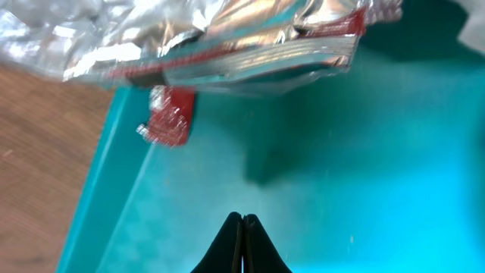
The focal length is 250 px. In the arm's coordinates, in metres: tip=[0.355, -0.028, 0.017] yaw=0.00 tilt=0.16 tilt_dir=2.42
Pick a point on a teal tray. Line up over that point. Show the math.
Teal tray: at (347, 158)
Where the gripper would land: (246, 198)
Gap right in the image ~ 0.040 m
Gap up in the image ~ 0.023 m
Image right, in the arm's axes = (cos(yaw), sin(yaw)) = (cos(0.00), sin(0.00)) = (1.000, 0.000)
Image up, in the arm's axes = (-sin(yaw), cos(yaw)) = (0.000, 1.000)
Move = gap right * image right + gap up * image up = 0.040 * (1.000, 0.000) + 0.023 * (0.000, 1.000) = (0.040, 0.023) m
Target = tip + move = (0.355, -0.028) + (0.040, 0.023) = (0.395, -0.005) m
Distance to move = sqrt(0.040**2 + 0.023**2) = 0.046 m
Lined up to begin with (within 0.02 m)? 0.046 >= 0.02, so no
